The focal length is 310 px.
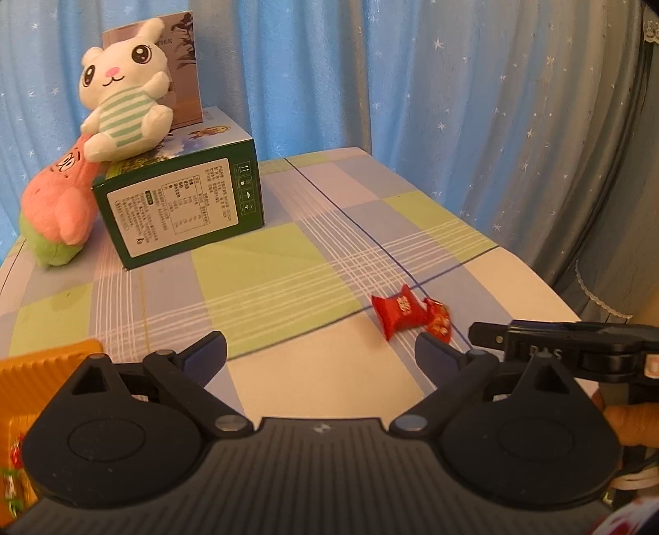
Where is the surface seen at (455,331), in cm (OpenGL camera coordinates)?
(13.9, -7.4, -29.3)

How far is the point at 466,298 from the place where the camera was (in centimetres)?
32.6

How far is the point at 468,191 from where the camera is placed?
901 millimetres

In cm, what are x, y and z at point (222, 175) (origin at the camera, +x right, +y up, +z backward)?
(-11.9, 10.2, -34.8)

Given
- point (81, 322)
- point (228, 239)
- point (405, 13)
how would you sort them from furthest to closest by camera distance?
point (405, 13) > point (228, 239) > point (81, 322)

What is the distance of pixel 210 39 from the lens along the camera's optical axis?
42.9 centimetres

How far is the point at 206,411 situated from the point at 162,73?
37.4 cm

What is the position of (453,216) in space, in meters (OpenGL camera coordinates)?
(0.209, 0.070, -0.453)

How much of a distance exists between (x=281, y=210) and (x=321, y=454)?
425mm

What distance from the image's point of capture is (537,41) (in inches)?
20.58

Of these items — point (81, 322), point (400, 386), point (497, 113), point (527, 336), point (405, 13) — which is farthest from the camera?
point (497, 113)

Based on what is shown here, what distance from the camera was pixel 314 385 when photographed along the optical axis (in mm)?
252

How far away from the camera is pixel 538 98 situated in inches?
25.89

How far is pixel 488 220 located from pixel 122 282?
1089mm

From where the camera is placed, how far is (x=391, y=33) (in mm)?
537

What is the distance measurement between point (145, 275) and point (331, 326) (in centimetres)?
24.2

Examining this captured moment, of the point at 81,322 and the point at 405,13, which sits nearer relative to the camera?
the point at 81,322

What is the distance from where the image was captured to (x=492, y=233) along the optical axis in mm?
1016

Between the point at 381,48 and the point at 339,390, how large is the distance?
2.205 ft

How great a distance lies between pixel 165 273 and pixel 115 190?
12.1cm

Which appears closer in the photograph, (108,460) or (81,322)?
(108,460)

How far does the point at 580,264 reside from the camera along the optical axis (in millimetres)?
938

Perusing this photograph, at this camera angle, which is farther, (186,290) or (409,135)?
(409,135)
